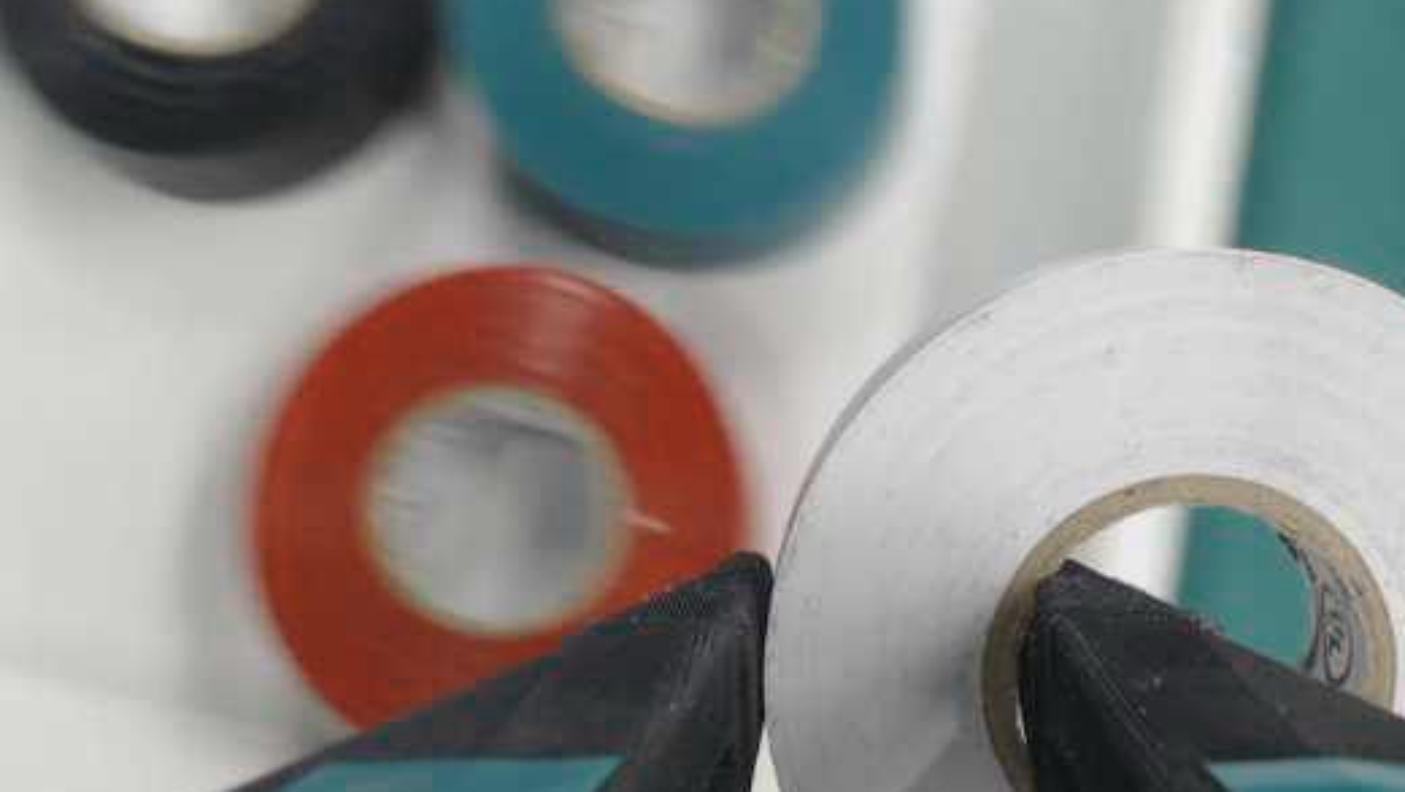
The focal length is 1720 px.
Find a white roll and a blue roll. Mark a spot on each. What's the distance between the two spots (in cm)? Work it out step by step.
White roll: at (1276, 387), depth: about 13.2 cm
Blue roll: at (682, 60), depth: about 27.0 cm
Difference in the image plane: about 8.6 cm
Depth difference = 27.0 - 13.2 = 13.8 cm
Distance = sqrt(difference in the image plane^2 + depth difference^2) = sqrt(8.6^2 + 13.8^2) = 16.3 cm
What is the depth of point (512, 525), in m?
0.252
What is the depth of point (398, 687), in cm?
23.5
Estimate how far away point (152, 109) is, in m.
0.258
